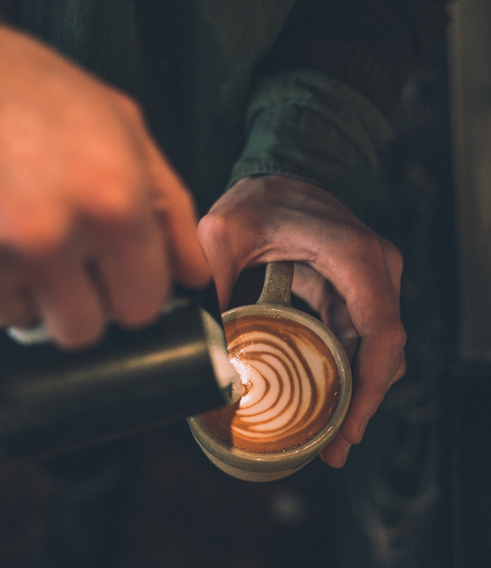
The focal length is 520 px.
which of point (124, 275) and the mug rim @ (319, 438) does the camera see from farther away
The mug rim @ (319, 438).
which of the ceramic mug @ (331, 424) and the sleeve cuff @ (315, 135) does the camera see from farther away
The sleeve cuff.
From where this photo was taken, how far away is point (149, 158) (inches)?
7.3 inches.
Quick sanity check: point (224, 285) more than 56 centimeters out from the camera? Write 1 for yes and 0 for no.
0
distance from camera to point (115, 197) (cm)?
16.6 centimeters.
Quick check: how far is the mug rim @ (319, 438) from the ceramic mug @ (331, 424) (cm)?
1.1 centimeters.
